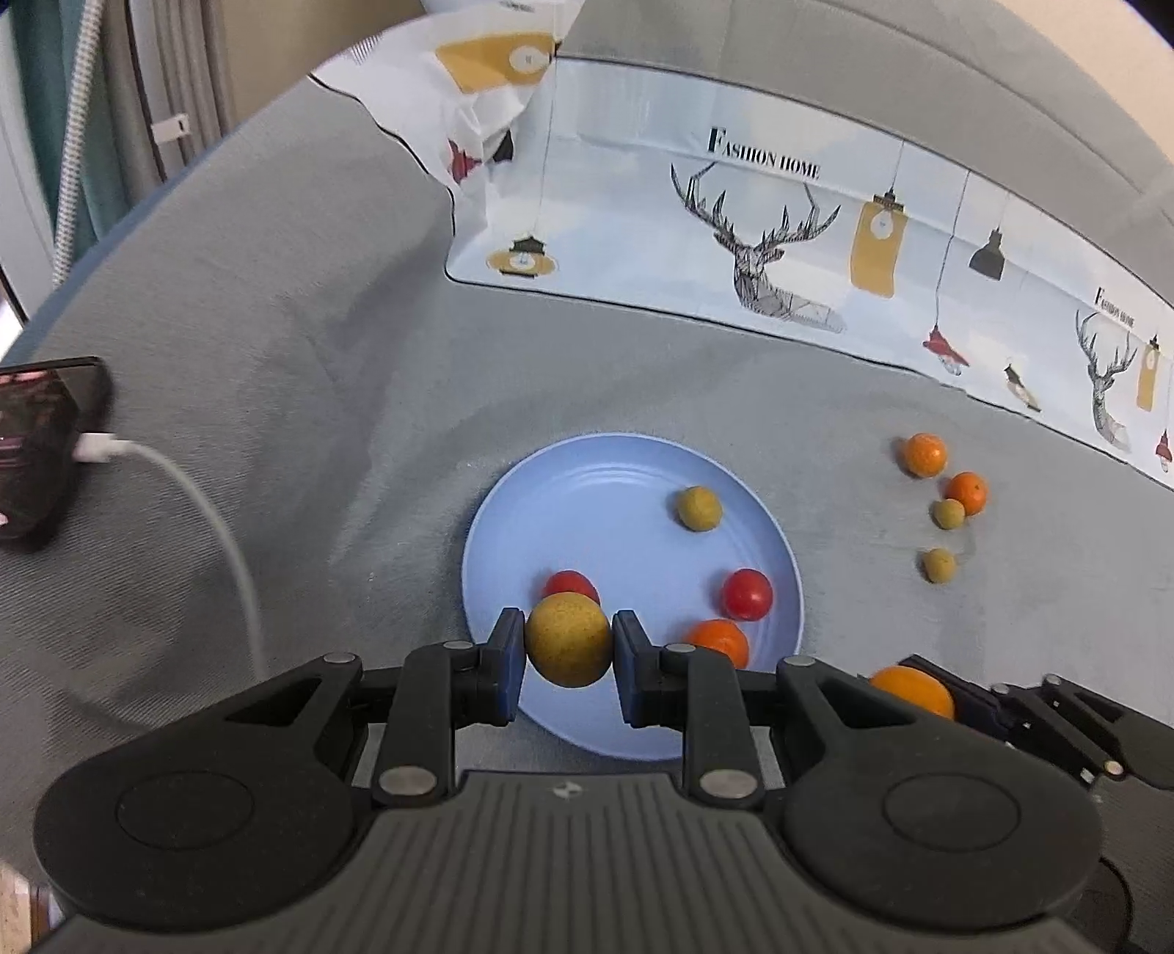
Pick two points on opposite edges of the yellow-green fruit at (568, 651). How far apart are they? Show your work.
True size ~ 2.5 cm
Opposite edges: (568, 592), (568, 687)
Size in pixels = 687 - 592 = 95 px
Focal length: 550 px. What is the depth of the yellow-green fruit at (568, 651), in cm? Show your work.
Depth = focal length * true size / size in pixels = 550 * 2.5 / 95 = 14.5 cm
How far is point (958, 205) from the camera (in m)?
0.45
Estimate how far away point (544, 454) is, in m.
0.32
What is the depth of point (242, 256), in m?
0.21
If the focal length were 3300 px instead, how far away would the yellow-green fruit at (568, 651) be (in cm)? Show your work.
Depth = focal length * true size / size in pixels = 3300 * 2.5 / 95 = 86.8 cm
